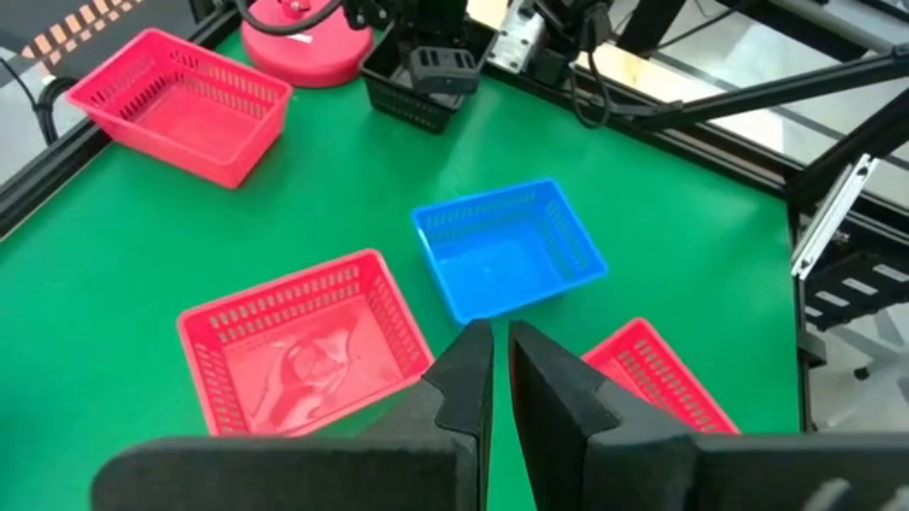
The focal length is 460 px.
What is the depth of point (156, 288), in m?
0.380
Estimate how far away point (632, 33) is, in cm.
75.9
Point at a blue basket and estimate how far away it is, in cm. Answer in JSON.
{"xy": [509, 250], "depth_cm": 46.7}
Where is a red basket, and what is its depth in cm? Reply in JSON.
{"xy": [178, 101], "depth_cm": 46.3}
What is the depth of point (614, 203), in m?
0.530
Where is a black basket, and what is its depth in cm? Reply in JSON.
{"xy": [423, 108], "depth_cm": 48.6}
